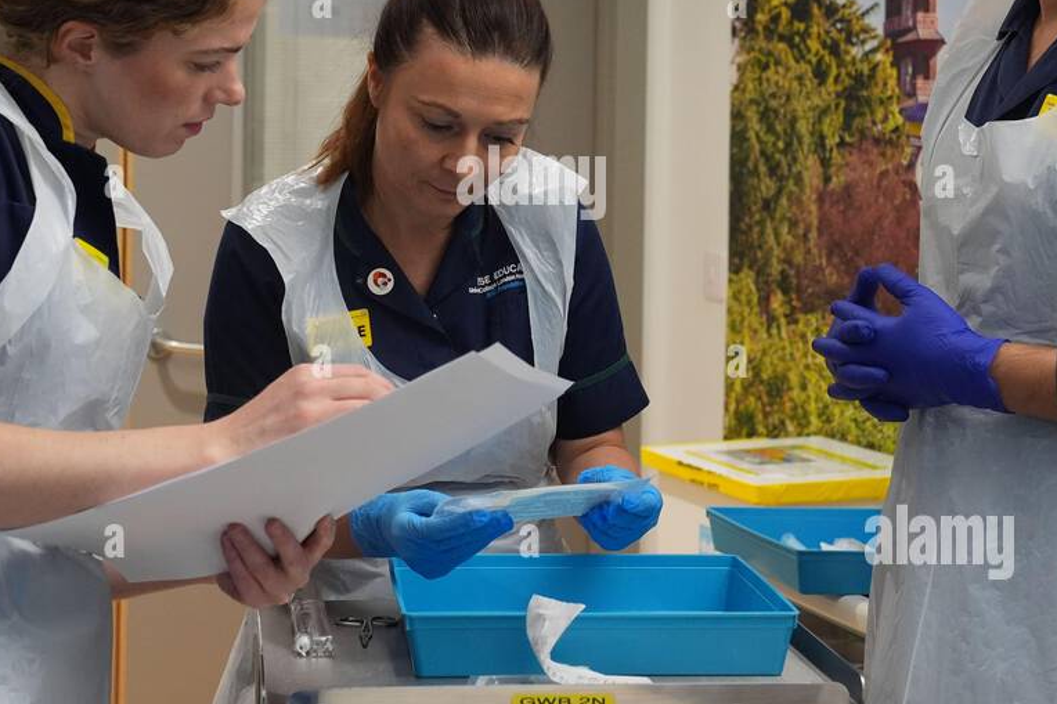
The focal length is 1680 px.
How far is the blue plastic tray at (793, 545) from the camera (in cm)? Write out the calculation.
Edges: (711, 545), (875, 546)
Real size ≈ 19.2 cm
Size in pixels = √((875 - 711)² + (546 - 545)²) = 164 px
Distance from the camera = focal length · real size / size in pixels = 1680 · 19.2 / 164 = 196.7 cm
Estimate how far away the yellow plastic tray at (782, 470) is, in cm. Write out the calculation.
Edges: (643, 464), (892, 464)
Real size ≈ 35.7 cm
Size in pixels = 892 - 643 = 249 px
Distance from the camera = focal length · real size / size in pixels = 1680 · 35.7 / 249 = 240.9 cm
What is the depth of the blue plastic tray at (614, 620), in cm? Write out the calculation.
Edges: (401, 615), (798, 615)
Real size ≈ 33.2 cm
Size in pixels = 798 - 401 = 397 px
Distance from the camera = focal length · real size / size in pixels = 1680 · 33.2 / 397 = 140.5 cm
